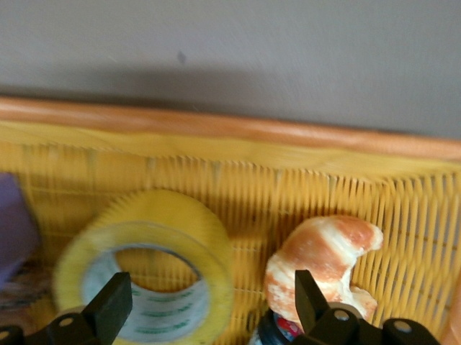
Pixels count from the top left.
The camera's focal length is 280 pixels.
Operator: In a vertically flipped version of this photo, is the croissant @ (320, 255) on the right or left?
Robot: right
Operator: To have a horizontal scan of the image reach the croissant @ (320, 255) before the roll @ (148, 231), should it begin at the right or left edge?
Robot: right
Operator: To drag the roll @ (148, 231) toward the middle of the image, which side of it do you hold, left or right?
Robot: right
